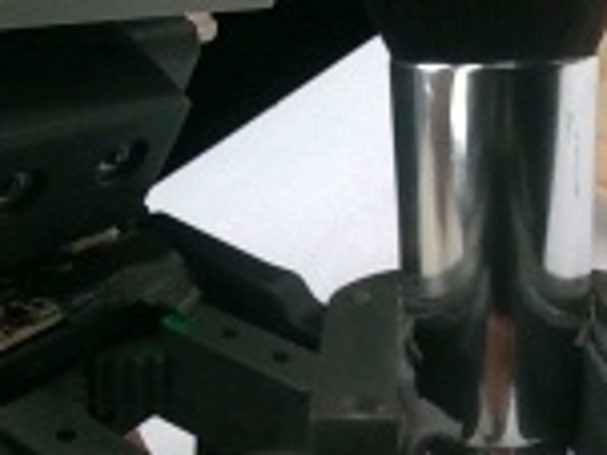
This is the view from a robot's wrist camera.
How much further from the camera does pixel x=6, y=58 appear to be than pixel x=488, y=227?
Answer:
About 5.3 cm further away.
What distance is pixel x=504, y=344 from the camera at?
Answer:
Around 8.2 cm.
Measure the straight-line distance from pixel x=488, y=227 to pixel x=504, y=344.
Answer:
Best guess: 1.1 cm.
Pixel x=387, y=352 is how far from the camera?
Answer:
7.9 cm, roughly.
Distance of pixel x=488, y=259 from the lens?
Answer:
Maybe 8.2 cm.
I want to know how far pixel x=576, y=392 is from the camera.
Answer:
The camera is 8.3 cm from pixel x=576, y=392.
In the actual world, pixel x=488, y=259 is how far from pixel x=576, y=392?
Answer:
It's about 1.6 cm.
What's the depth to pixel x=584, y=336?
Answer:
It's roughly 8.4 cm from the lens.
